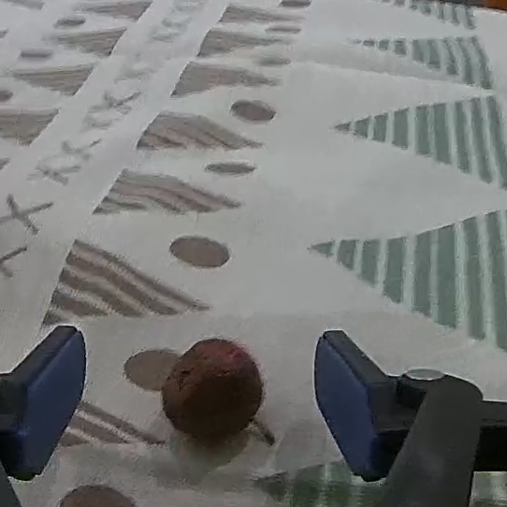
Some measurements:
> Set the gripper width for the brown fruit at (211,391): how wide is it?
2.3 centimetres
> In this picture, how far from the camera is the brown fruit at (211,391)?
15.9 centimetres
